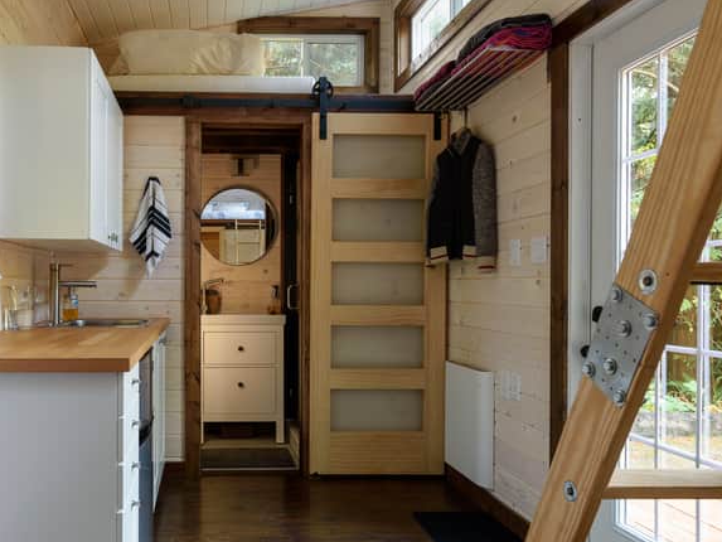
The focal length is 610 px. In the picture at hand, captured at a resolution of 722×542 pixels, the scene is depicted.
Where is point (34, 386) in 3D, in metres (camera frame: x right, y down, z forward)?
(-0.87, 0.31, 1.48)

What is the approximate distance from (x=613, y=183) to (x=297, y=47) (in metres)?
2.92

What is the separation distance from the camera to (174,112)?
3.37m

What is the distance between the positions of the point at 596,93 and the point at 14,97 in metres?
2.17

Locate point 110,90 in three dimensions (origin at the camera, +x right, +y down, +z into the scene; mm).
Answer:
(-1186, -854, 2742)

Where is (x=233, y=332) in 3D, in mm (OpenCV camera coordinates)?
(-923, 439, 4235)

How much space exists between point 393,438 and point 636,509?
1511 millimetres

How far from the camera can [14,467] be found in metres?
1.46

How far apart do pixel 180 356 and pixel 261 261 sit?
1.53 metres

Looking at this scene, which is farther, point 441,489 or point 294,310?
point 294,310

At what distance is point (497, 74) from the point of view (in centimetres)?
279

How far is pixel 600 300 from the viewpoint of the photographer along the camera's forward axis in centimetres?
235

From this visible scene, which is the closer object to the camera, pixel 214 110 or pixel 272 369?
pixel 214 110

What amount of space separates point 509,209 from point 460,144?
524 millimetres

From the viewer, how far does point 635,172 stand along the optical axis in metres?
2.21

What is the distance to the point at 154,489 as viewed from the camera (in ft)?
7.98

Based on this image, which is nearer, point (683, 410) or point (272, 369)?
point (683, 410)

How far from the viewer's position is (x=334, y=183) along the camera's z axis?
3489 millimetres

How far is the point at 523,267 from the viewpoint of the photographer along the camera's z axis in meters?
2.74

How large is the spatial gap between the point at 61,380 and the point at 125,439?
0.24 m

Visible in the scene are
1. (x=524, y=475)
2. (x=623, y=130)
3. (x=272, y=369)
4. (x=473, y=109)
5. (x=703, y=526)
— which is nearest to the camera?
(x=703, y=526)

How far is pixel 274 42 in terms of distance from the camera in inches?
176

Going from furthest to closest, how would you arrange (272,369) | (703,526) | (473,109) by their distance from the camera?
(272,369) → (473,109) → (703,526)
